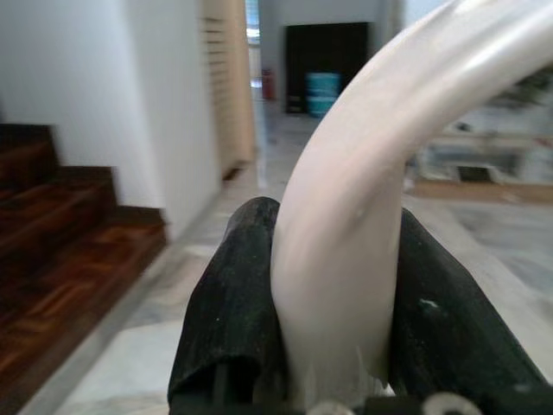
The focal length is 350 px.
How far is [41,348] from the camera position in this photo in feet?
2.729

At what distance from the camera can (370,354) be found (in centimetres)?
6.2

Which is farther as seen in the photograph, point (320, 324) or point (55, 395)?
point (55, 395)

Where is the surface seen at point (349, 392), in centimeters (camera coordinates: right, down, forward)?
(1.3, 3.4, 6.3)

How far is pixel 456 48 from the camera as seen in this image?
66mm

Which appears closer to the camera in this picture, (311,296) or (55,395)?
(311,296)

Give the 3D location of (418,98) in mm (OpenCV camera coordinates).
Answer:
(28, -21, 68)

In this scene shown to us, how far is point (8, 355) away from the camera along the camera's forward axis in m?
0.814

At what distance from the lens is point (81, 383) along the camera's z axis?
0.918m

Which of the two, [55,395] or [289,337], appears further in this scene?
[55,395]

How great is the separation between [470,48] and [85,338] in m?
1.103

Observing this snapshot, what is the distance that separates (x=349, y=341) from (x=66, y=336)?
40.69 inches

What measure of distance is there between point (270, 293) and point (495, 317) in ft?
0.138

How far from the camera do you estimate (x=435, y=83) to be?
0.220 ft

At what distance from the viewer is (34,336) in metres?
0.848

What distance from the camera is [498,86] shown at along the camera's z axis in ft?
0.223

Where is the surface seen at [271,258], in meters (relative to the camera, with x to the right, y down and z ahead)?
(-0.001, 0.010, 0.064)

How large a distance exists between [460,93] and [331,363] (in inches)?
2.20

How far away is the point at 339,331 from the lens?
2.32 inches

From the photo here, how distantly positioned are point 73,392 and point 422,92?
112.5 cm

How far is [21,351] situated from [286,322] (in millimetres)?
1029
